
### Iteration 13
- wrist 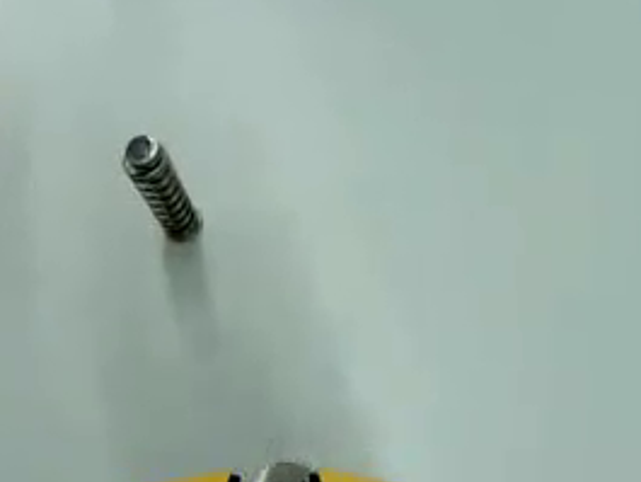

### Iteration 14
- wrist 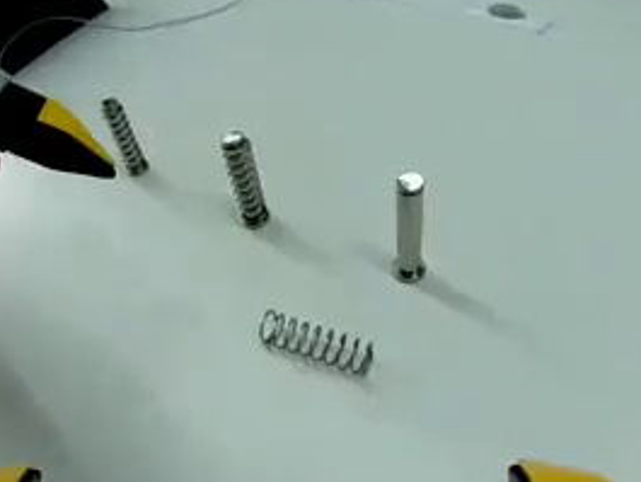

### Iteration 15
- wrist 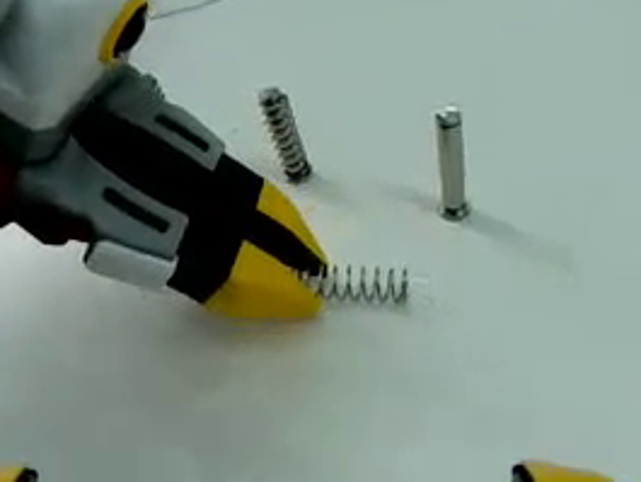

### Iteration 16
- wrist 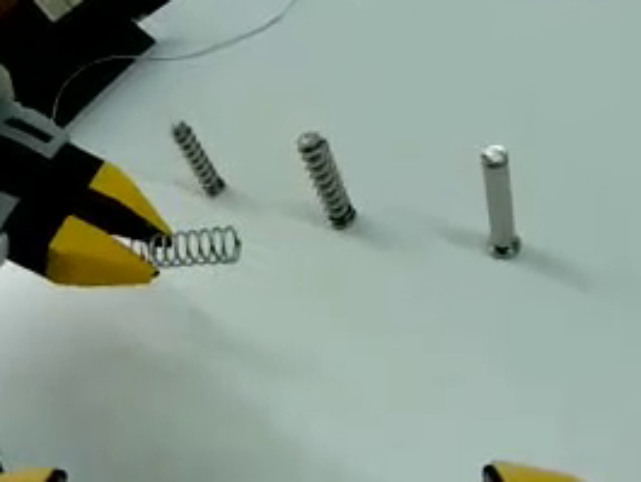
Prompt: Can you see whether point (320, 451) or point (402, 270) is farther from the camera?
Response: point (402, 270)

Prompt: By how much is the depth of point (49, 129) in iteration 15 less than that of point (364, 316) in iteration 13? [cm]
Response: 5.2 cm

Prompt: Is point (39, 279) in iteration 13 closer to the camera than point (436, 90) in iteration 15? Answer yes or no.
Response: yes

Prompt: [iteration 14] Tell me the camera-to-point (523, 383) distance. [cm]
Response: approx. 20.1 cm

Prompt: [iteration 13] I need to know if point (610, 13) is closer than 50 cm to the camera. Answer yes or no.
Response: yes

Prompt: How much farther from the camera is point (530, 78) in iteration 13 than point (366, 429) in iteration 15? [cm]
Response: 5.5 cm

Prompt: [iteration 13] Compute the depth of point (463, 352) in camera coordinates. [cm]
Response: approx. 18.7 cm

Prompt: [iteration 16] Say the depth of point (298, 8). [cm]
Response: approx. 56.7 cm

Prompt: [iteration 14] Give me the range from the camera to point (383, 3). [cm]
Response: approx. 49.5 cm

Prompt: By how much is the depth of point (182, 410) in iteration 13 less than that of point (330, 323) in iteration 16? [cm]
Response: 6.7 cm

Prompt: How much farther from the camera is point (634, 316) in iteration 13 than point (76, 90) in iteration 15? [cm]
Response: 4.9 cm

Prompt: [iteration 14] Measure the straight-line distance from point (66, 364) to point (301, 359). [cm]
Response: approx. 12.2 cm

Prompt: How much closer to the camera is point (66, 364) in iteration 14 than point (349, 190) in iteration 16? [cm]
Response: 7.3 cm

